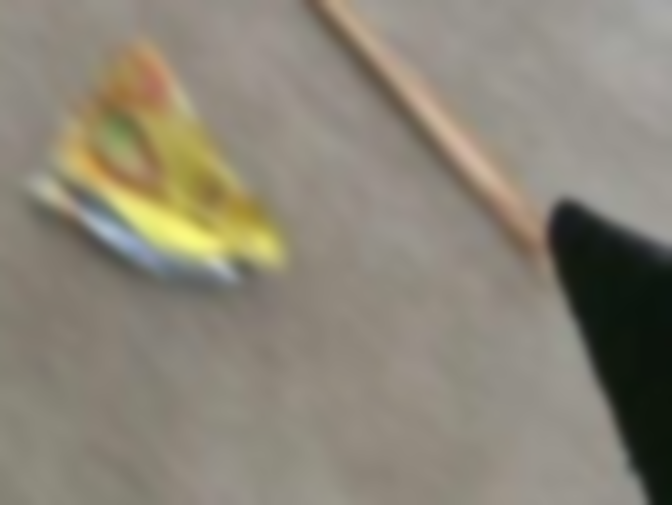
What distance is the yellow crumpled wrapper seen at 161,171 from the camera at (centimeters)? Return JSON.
{"estimate_cm": 36.8}
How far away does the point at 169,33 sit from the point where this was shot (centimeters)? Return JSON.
{"estimate_cm": 44.8}
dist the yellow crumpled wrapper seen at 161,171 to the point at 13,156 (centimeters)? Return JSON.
{"estimate_cm": 7.0}
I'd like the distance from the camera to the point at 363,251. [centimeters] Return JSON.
{"estimate_cm": 43.0}
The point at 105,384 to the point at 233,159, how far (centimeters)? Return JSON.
{"estimate_cm": 13.5}
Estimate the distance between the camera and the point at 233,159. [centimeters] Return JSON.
{"estimate_cm": 42.0}
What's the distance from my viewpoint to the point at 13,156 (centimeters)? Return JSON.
{"estimate_cm": 35.2}
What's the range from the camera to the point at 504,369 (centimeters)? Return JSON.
{"estimate_cm": 43.3}
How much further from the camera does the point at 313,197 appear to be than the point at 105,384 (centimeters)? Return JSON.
{"estimate_cm": 11.7}
